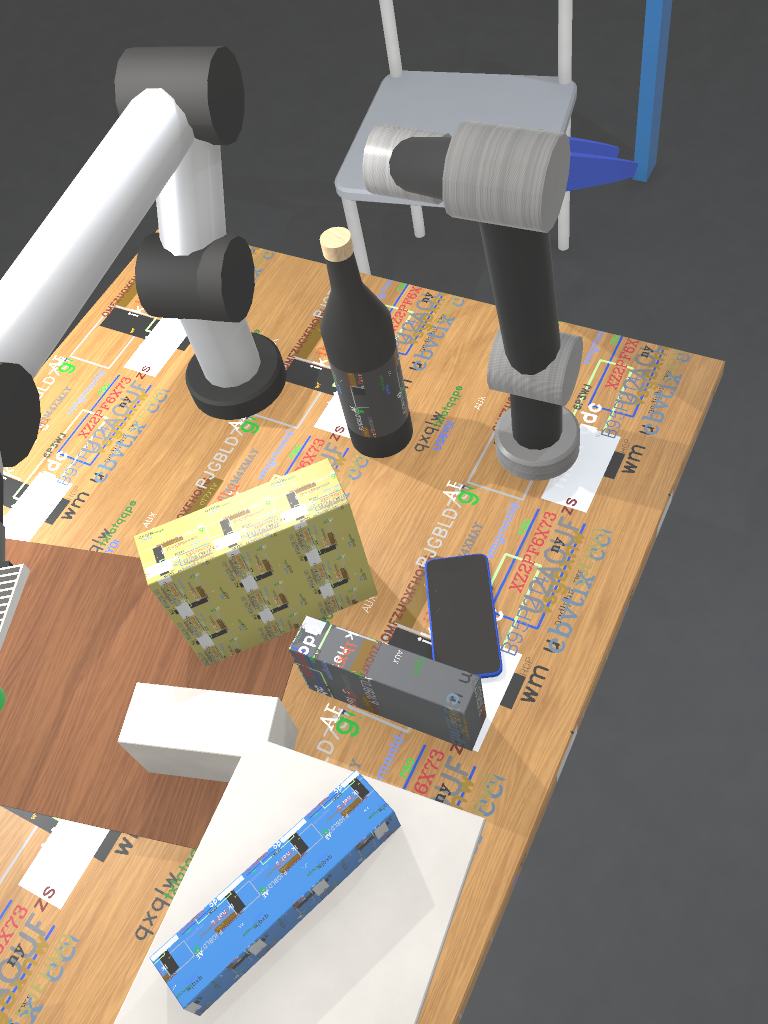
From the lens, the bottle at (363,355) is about 1008 millimeters away.
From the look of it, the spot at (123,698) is 1025 millimeters from the camera.
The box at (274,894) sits 667 millimeters from the camera.
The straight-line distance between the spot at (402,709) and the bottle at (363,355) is 361 millimeters.
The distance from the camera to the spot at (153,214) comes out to 2788 millimeters.
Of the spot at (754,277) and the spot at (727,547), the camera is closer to the spot at (727,547).
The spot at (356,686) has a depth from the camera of 928 millimeters.
